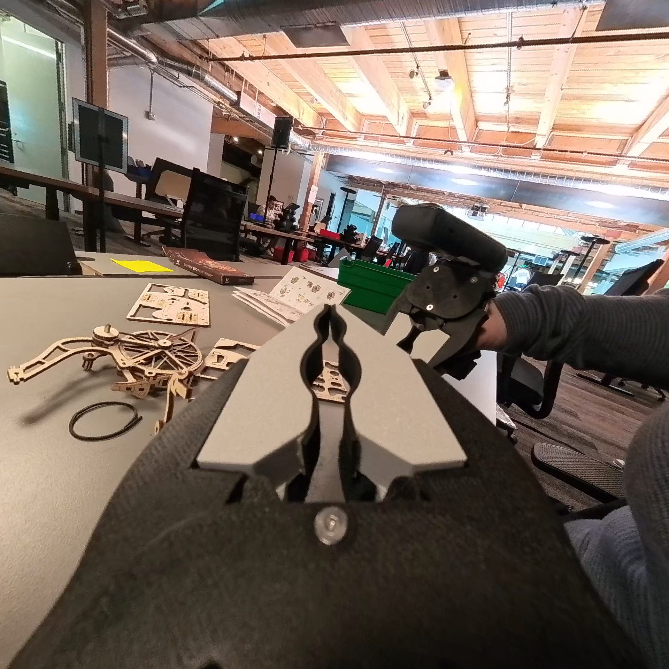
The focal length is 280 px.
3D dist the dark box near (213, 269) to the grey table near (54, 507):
529 mm
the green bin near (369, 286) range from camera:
693 mm
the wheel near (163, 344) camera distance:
257 mm
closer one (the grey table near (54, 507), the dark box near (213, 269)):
the grey table
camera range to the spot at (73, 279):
405 mm
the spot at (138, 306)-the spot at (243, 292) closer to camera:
the spot at (138, 306)
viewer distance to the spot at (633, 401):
3086 mm
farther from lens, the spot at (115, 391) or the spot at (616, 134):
the spot at (616, 134)
